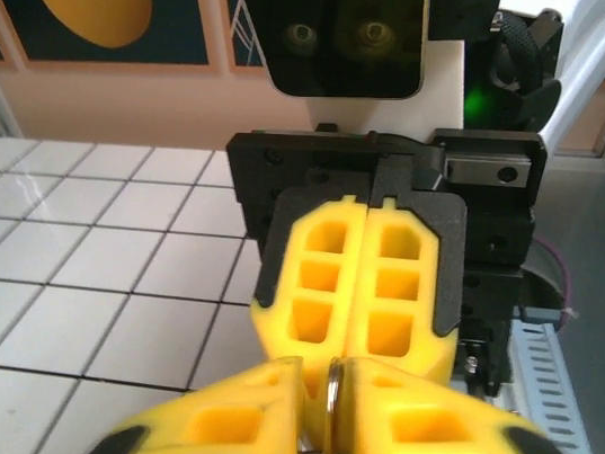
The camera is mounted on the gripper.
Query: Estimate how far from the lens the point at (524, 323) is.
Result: 43.0 centimeters.
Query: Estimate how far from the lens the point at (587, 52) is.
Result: 32.9 centimeters.
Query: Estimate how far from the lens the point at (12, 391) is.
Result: 40.1 centimeters.
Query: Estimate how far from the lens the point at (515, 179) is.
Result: 13.9 centimeters.
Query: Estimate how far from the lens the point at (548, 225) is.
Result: 53.2 centimeters.
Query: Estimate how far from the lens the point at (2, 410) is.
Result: 38.8 centimeters.
